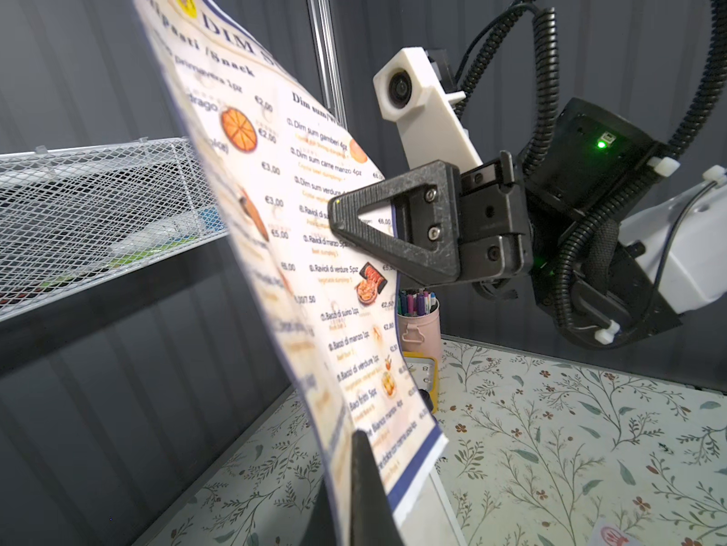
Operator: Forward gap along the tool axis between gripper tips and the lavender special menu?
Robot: About 7.3 centimeters.
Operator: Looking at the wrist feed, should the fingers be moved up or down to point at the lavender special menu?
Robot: Up.
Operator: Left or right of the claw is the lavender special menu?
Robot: Left.
